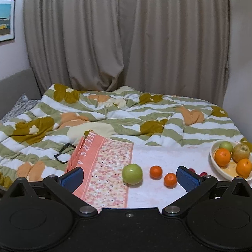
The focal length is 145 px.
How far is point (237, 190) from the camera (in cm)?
7.8
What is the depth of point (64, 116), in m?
0.93
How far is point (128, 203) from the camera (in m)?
0.33
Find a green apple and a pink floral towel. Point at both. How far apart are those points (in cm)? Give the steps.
Green apple: pixel (132, 173), depth: about 35.3 cm
Pink floral towel: pixel (108, 164), depth: about 43.0 cm
Gap across the image: about 7.0 cm
Depth gap = 43.0 - 35.3 = 7.7 cm
Distance = sqrt(gap across the image^2 + depth gap^2) = sqrt(7.0^2 + 7.7^2) = 10.4 cm
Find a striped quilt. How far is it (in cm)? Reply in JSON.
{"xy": [130, 120], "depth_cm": 95.0}
